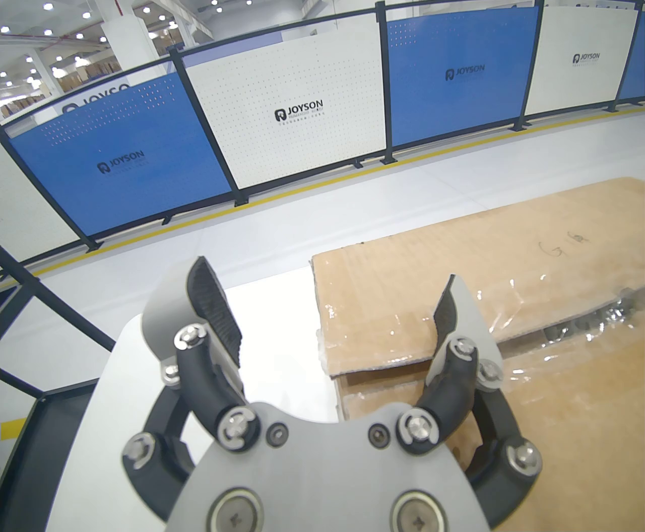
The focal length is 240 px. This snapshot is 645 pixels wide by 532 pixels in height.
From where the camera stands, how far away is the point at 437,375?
78 mm

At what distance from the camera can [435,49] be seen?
5.838 ft

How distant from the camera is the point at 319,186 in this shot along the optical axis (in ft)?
7.205

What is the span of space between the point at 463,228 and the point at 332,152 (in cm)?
222.6

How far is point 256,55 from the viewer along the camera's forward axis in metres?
1.614

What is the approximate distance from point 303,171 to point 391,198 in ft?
2.918

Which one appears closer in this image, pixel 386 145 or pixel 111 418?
pixel 111 418

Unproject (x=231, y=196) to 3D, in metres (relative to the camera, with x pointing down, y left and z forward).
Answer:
(-0.647, 0.892, 2.194)

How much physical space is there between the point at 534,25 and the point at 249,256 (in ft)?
9.722

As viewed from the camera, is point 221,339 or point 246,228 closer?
point 221,339

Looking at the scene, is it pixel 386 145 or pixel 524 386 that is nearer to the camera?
pixel 524 386

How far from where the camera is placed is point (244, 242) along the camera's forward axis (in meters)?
1.742

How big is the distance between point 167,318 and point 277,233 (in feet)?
5.671

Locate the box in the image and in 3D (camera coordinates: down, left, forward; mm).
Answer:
[504,272], at (4, -103, 139)

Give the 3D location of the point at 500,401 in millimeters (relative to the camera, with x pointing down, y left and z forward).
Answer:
(43, -54, 73)

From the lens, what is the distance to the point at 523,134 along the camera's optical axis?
2.258 metres

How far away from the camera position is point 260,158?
2063mm

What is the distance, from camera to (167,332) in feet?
0.259
